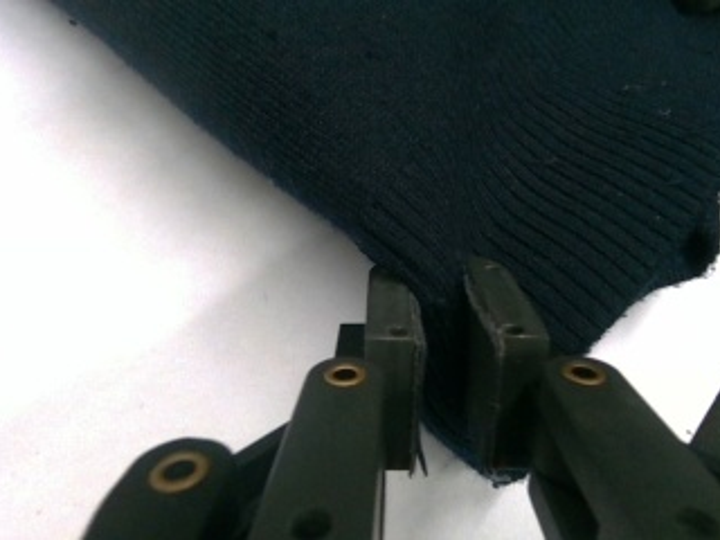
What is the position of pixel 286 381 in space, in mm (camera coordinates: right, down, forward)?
(-17, 26, 115)

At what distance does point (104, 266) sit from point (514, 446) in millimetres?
99

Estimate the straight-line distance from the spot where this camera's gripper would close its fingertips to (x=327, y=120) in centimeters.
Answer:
4.7

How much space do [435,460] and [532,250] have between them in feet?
0.178

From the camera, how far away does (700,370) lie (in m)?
0.137

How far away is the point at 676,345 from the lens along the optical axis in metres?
0.139

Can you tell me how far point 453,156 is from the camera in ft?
0.388

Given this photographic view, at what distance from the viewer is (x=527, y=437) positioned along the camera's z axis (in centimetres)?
7.4

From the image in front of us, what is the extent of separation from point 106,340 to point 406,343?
7.5 cm

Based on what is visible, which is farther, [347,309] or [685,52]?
[685,52]

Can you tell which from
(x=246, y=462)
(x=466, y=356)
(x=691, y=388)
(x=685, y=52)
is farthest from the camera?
(x=685, y=52)

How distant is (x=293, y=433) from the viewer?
0.190 feet

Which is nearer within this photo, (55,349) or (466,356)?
(466,356)

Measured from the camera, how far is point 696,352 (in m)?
0.139

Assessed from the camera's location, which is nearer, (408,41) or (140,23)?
(140,23)

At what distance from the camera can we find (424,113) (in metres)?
0.125

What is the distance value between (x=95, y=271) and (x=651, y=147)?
0.458ft

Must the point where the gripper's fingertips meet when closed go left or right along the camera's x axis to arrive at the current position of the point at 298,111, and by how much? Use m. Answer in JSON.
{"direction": "left", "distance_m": 0.030}

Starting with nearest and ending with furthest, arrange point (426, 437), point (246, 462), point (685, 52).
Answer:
point (246, 462) → point (426, 437) → point (685, 52)

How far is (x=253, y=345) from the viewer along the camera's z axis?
116 mm

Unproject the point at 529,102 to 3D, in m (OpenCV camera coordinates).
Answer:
(0.049, -0.048, 0.137)

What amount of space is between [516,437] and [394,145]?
0.071 metres

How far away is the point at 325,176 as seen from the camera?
0.106 m

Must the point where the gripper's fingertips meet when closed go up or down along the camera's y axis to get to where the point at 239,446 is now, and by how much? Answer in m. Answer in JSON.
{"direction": "down", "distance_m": 0.032}

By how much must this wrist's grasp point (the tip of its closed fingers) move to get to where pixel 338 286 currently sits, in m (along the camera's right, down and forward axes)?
(-0.021, -0.002, 0.014)

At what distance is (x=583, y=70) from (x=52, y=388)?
6.64 inches

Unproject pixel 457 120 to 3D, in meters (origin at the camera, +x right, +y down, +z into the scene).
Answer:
(0.026, -0.040, 0.128)
